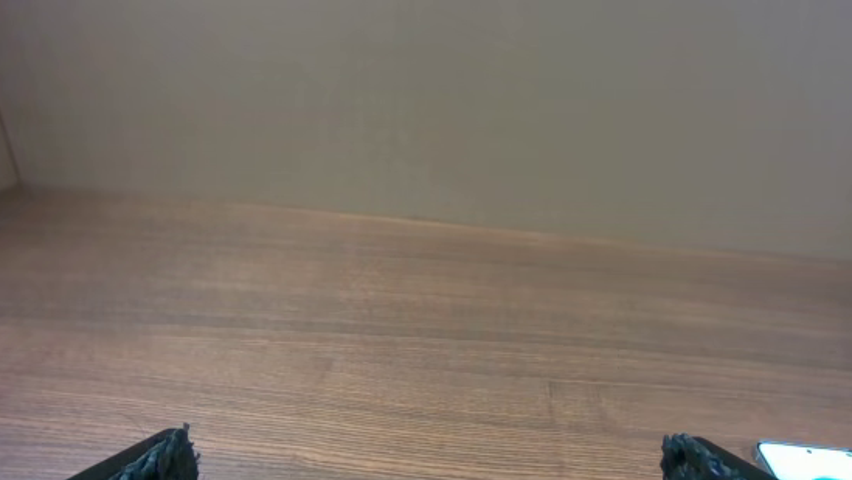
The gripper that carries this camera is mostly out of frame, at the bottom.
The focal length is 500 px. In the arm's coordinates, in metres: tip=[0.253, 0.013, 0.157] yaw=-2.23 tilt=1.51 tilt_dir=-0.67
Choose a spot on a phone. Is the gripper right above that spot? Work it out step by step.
Phone: pixel (831, 473)
Going straight down, the gripper lands: below the picture
Offset right in the picture: about 0.263 m
Offset up in the picture: about 0.150 m
Picture right, in the arm's axes = (cos(yaw), sin(yaw)) = (cos(-2.23), sin(-2.23)) = (-0.612, -0.790)
Picture up, in the arm's axes = (-sin(yaw), cos(yaw)) = (0.790, -0.612)
Move = offset right * picture right + offset up * picture up = 0.263 * (-0.612, -0.790) + 0.150 * (0.790, -0.612) = (-0.042, -0.300) m
Target = tip + move = (0.253, 0.013) + (-0.042, -0.300) = (0.211, -0.287) m
Distance to move = sqrt((-0.042)^2 + (-0.300)^2) = 0.303 m
Lined up (within 0.02 m)? 0.303 >= 0.02, so no
